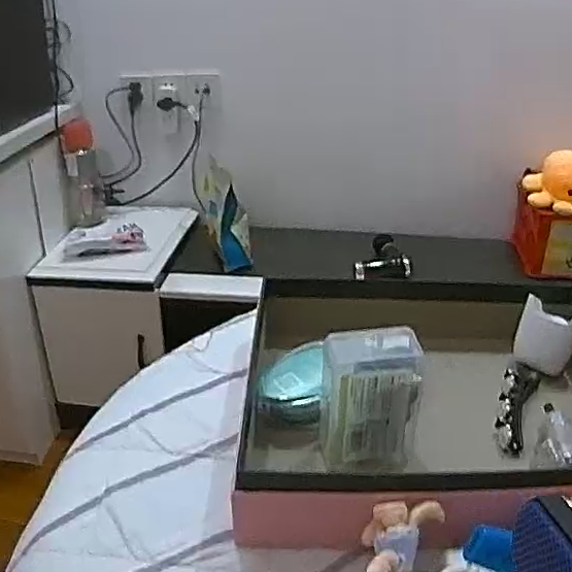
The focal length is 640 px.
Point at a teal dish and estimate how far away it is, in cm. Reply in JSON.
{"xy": [291, 389], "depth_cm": 43.6}
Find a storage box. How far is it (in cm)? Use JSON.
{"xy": [297, 501], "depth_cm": 33.7}
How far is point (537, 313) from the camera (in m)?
0.478
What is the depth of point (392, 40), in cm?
133.8
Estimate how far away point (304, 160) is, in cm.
150.7
